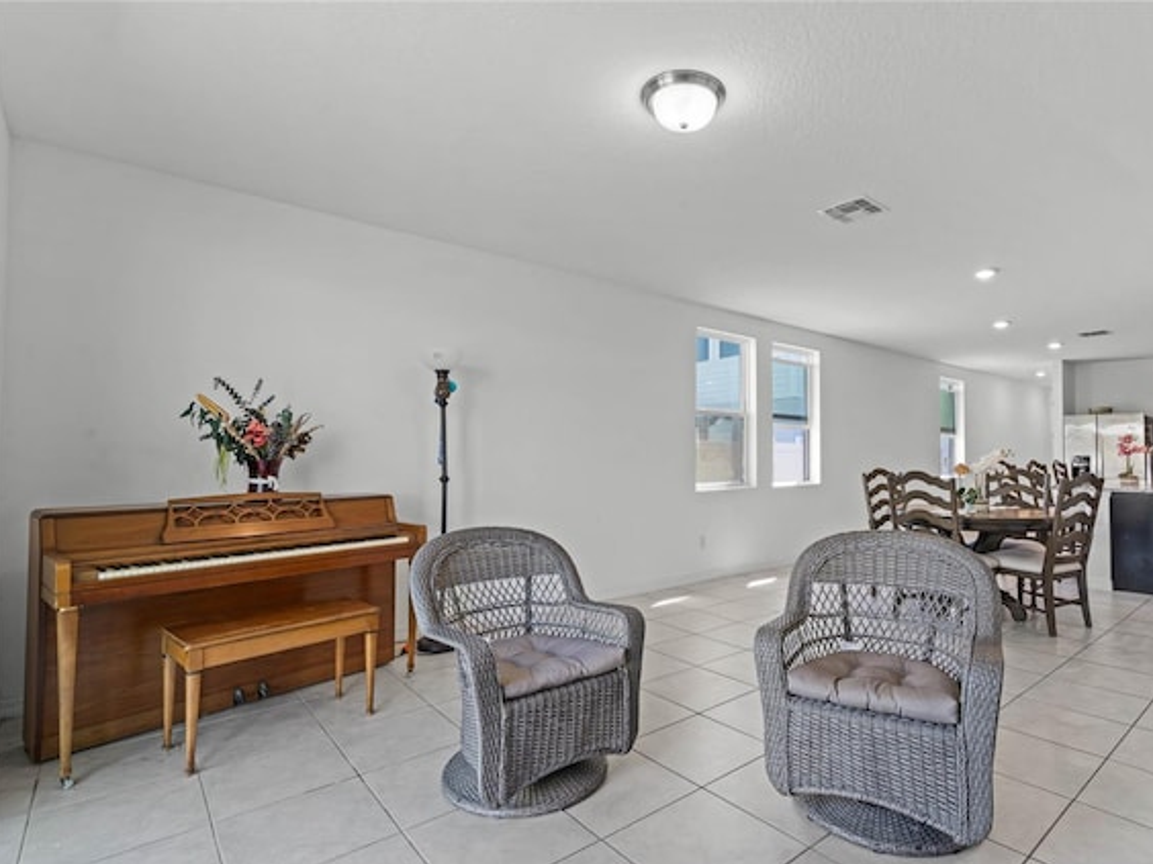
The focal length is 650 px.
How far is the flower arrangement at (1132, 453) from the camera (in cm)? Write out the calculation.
Endpoints: (1132, 434), (1132, 479)
Physical size ≈ 39.4 cm
Apparent size = 479 - 434 = 45 px
Depth = focal length * physical size / apparent size = 650 * 39.4 / 45 = 569.1 cm
